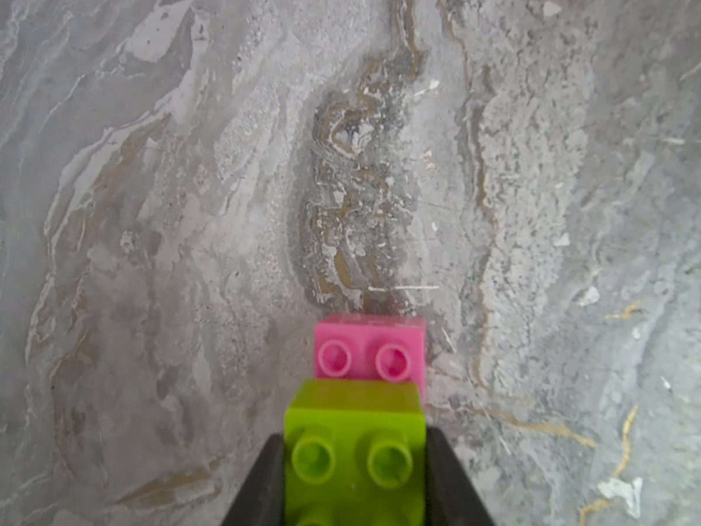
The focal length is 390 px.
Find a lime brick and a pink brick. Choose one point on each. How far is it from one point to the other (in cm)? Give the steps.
Lime brick: at (354, 425), depth ≈ 8.4 cm
Pink brick: at (366, 347), depth ≈ 10.4 cm
Difference across the image ≈ 1.0 cm
Depth difference = 10.4 - 8.4 = 2.0 cm
Total distance = √(difference across the image² + depth difference²) = √(1.0² + 2.0²) = 2.2 cm
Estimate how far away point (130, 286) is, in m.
0.169
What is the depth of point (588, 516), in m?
0.128
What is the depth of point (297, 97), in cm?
15.6
